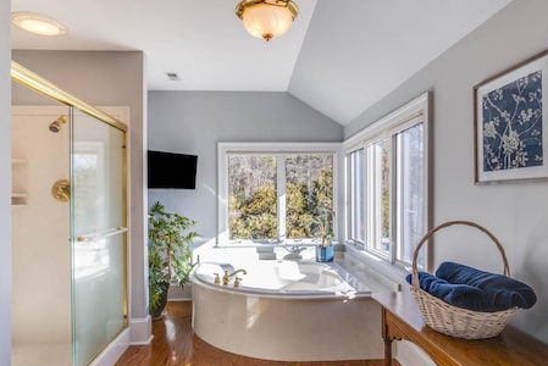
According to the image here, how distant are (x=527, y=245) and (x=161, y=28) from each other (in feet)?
8.72

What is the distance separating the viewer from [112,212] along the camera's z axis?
289 cm

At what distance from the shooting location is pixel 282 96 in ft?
14.9

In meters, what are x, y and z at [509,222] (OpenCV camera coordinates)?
(1.02, 0.18, 1.60)

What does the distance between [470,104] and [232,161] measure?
2965 mm

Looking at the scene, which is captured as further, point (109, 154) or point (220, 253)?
point (220, 253)

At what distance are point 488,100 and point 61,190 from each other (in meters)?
2.61

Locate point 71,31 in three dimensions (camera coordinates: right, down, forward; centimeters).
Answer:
(-150, -111, 285)

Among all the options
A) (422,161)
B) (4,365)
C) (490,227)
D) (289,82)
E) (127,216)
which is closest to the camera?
(4,365)

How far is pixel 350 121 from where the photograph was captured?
13.8ft

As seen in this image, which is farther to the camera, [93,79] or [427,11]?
[93,79]

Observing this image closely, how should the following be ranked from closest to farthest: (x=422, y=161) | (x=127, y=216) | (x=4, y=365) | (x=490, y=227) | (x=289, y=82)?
(x=4, y=365) → (x=490, y=227) → (x=422, y=161) → (x=127, y=216) → (x=289, y=82)

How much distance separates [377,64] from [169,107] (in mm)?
2565

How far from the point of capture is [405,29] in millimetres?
2245

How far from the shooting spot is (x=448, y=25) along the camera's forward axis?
1.99 metres

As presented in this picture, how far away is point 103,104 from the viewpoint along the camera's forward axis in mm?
3200

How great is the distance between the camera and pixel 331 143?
4502mm

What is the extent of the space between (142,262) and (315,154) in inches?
93.6

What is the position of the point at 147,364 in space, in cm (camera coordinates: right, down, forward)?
(-95, 135, 267)

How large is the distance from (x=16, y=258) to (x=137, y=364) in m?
1.17

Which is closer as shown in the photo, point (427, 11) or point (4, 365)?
point (4, 365)

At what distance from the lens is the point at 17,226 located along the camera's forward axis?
2.73 m

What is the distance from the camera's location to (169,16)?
2646 millimetres
